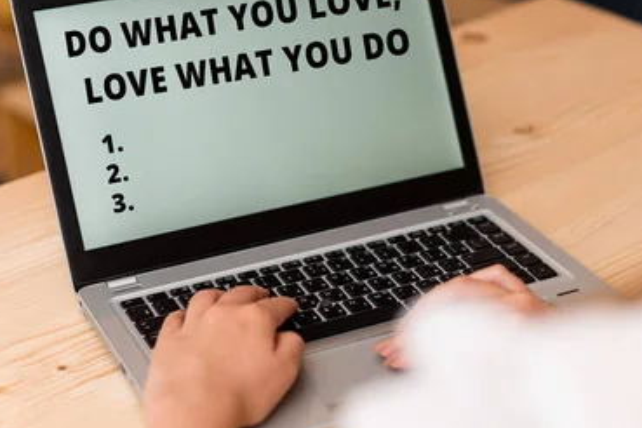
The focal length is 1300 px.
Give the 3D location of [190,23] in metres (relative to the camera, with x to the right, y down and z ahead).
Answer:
(-0.11, -0.16, 1.08)

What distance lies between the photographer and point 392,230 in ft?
3.56

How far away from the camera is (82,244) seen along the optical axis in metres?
1.03

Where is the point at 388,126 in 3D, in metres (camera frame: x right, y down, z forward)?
(0.06, -0.08, 1.13)

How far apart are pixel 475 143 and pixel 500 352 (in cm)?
74

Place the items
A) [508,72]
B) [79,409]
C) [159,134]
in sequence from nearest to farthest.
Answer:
[79,409], [159,134], [508,72]

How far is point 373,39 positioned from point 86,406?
0.42 meters

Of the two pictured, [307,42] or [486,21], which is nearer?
[307,42]

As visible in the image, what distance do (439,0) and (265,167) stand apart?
223mm

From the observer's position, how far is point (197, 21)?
109 cm

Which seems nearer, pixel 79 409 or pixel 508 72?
pixel 79 409

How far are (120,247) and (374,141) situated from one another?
0.24 metres

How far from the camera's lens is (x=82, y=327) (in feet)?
3.25

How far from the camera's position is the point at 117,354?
0.93 metres

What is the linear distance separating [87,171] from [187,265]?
0.11m

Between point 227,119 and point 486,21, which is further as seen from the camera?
point 486,21

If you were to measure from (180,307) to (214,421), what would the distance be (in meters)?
0.18

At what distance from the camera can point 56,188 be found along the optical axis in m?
1.03

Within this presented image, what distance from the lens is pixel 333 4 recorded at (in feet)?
3.69

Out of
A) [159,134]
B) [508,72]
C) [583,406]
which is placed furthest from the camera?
[508,72]

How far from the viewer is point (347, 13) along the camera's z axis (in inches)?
44.4

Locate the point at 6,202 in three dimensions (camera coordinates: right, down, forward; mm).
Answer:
(-284, -10, 1175)

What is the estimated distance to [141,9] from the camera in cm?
107
